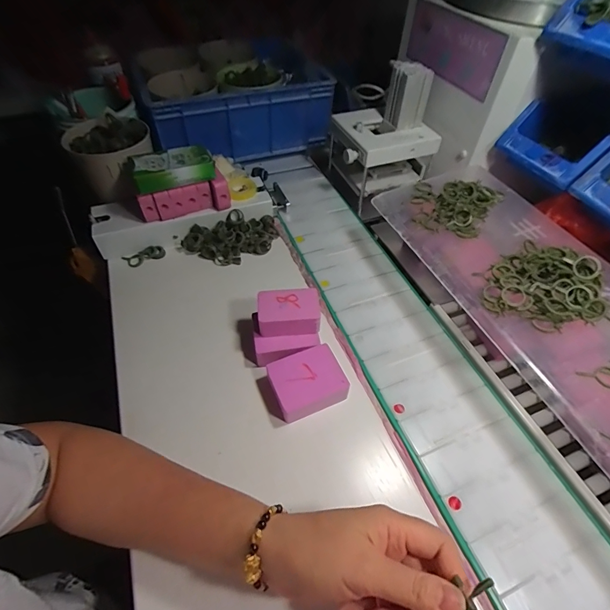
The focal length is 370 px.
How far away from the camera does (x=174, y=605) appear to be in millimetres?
288

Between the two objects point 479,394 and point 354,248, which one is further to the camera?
point 354,248

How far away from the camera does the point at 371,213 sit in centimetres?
60.6

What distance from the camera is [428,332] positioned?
44.9 cm

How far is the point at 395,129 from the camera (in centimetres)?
56.5

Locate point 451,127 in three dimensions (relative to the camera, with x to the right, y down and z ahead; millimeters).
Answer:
(221, -267, 550)

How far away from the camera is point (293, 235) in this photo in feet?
1.850

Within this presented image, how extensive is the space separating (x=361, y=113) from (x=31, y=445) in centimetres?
60.9

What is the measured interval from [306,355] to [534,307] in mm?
229

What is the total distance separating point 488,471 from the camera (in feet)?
1.138

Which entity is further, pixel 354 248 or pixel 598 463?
pixel 354 248

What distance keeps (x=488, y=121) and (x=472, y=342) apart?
0.305 metres

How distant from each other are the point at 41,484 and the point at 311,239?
0.417m

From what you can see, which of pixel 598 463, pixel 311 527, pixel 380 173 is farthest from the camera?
pixel 380 173

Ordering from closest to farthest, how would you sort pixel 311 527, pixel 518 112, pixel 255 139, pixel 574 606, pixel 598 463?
pixel 311 527, pixel 574 606, pixel 598 463, pixel 518 112, pixel 255 139

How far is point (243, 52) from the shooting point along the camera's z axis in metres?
0.740

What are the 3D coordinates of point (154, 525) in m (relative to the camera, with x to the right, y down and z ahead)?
(-0.114, 0.168, 0.278)

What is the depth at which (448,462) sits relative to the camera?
1.152ft

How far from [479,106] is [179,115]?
1.469ft

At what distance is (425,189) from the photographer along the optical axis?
46.7 centimetres

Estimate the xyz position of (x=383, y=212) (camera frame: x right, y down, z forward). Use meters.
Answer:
(0.099, -0.116, 0.458)

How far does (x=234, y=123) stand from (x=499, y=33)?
0.406m

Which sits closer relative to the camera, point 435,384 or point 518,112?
point 435,384
